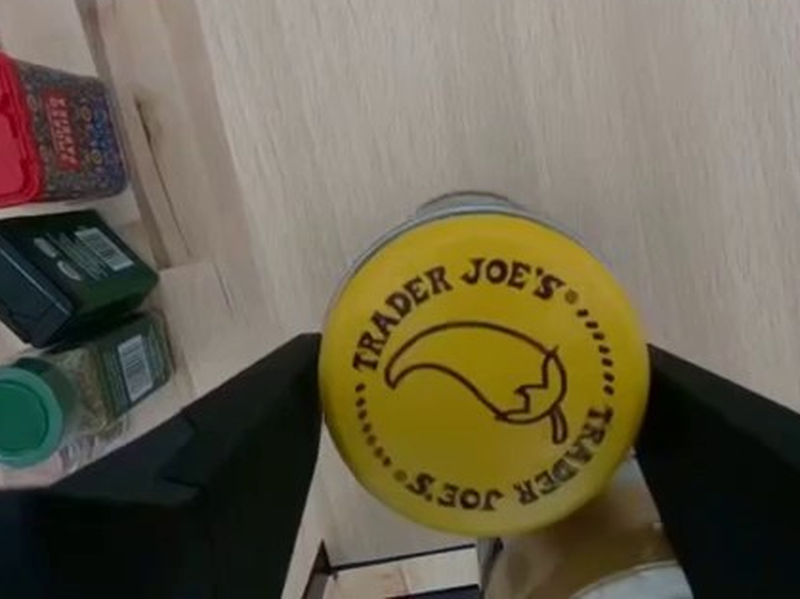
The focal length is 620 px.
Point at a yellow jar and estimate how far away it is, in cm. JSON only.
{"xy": [482, 363], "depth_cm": 8.5}
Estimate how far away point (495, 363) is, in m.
0.085
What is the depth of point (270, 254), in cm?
20.0
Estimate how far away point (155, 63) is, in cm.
33.7
